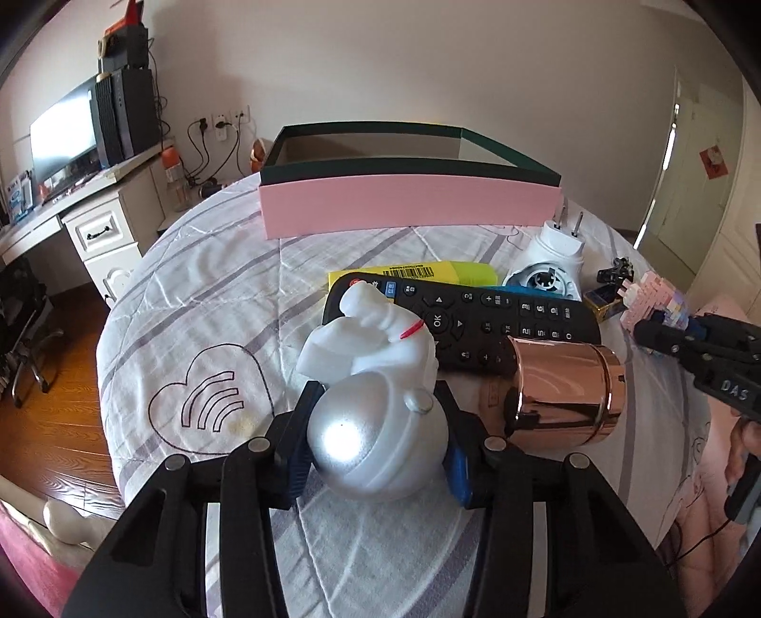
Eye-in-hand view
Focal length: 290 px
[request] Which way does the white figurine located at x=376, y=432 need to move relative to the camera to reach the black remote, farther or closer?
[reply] farther
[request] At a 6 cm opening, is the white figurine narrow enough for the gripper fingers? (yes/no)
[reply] yes
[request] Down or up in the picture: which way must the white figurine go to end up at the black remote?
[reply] up
